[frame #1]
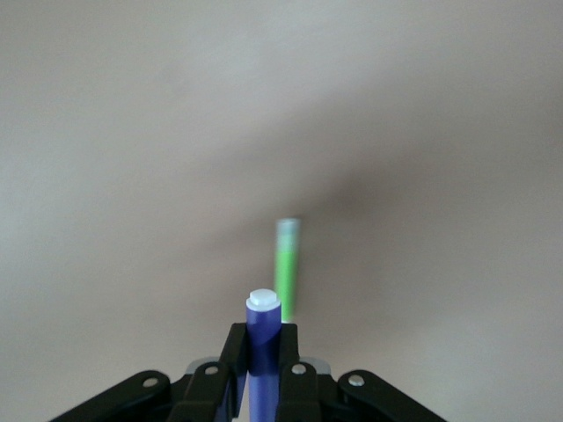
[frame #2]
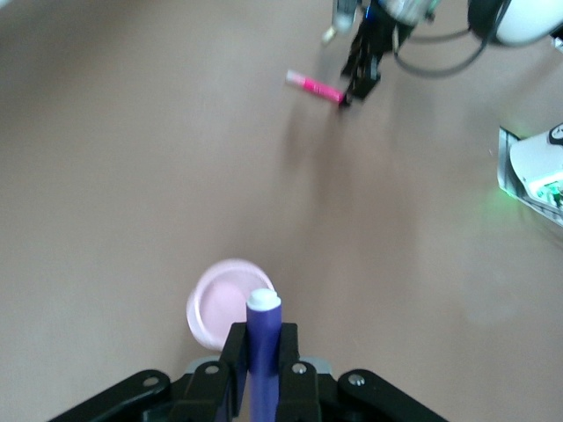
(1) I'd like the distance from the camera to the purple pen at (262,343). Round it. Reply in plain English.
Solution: Maybe 0.15 m.
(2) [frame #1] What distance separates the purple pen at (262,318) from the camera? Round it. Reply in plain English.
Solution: About 0.15 m from the camera.
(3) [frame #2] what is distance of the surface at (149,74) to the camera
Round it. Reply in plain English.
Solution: Looks like 0.52 m.
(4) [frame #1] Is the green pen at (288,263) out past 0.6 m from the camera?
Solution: no
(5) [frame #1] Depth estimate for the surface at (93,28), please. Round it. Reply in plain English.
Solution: The camera is 0.31 m from the surface at (93,28).
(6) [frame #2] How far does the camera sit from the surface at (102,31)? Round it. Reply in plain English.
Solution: It's about 0.51 m away.
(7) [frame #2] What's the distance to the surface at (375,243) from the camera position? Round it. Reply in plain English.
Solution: The camera is 0.58 m from the surface at (375,243).
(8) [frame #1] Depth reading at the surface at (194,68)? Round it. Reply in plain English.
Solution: 0.32 m from the camera.
